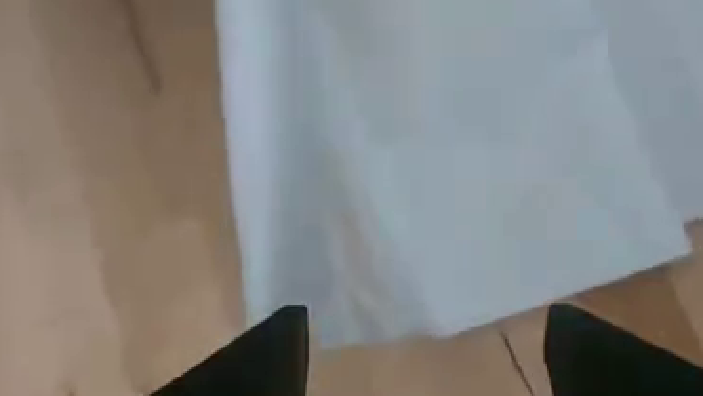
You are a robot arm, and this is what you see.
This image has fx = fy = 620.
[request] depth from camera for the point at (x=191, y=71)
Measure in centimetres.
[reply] 22.6 cm
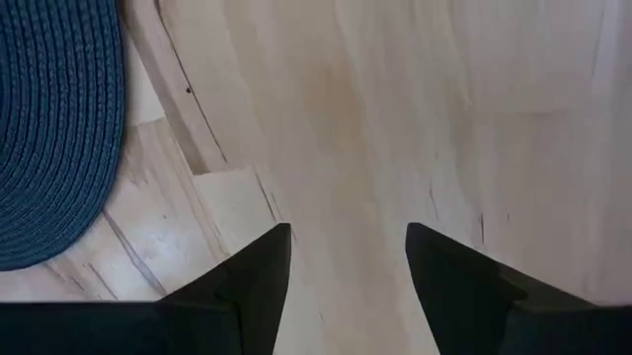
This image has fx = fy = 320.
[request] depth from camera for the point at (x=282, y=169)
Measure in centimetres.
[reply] 15.0 cm
